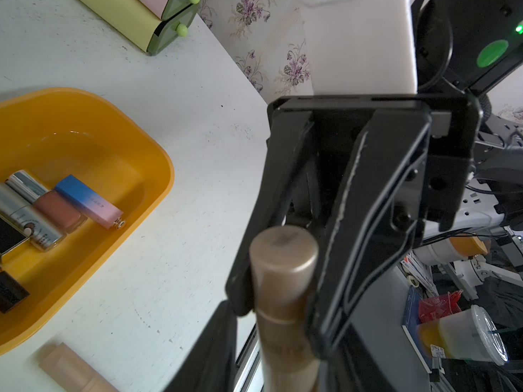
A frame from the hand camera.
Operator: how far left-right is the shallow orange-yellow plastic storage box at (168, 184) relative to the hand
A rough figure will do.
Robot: Around 16 centimeters to the left.
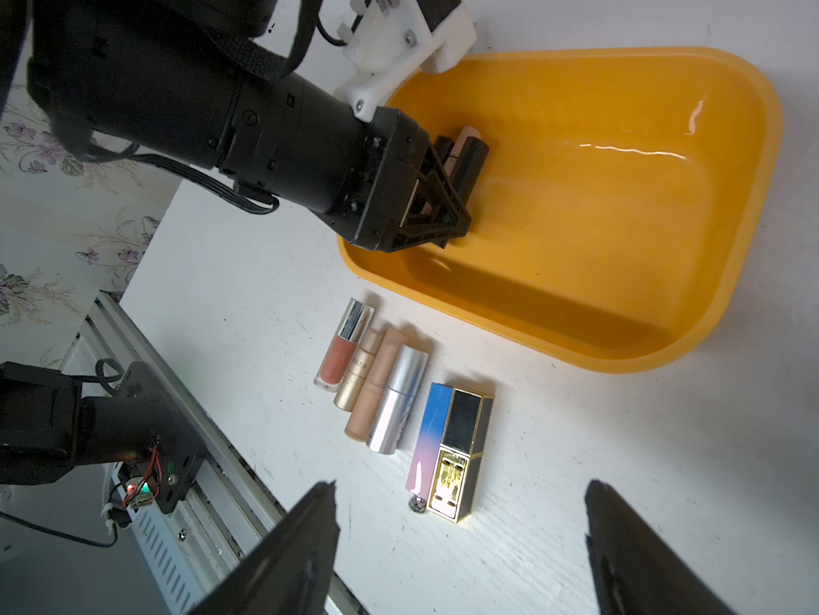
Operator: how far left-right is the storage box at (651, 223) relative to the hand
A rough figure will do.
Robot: Around 13 centimeters to the right.
